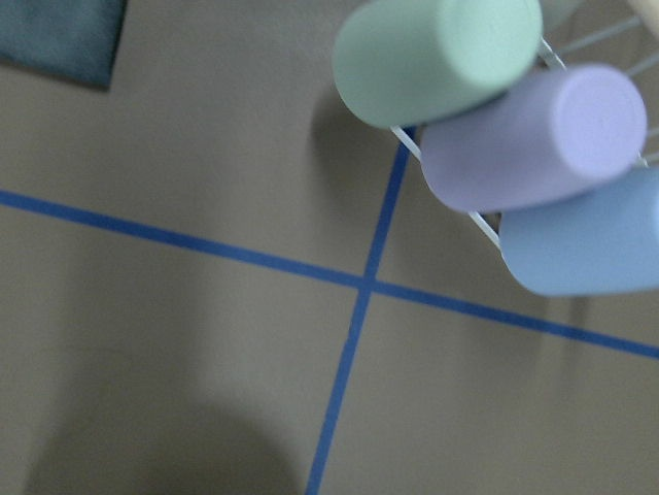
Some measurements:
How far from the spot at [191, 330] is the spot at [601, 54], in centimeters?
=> 38.3 centimeters.
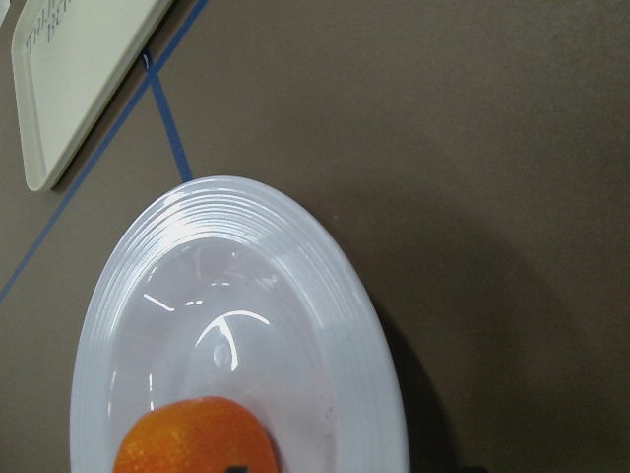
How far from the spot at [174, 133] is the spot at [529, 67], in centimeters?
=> 22.3 centimeters.
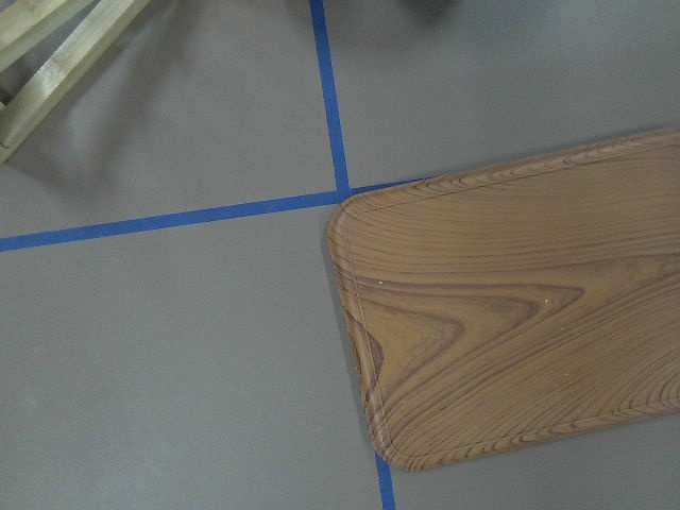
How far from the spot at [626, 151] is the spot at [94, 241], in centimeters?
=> 41.6 centimeters.
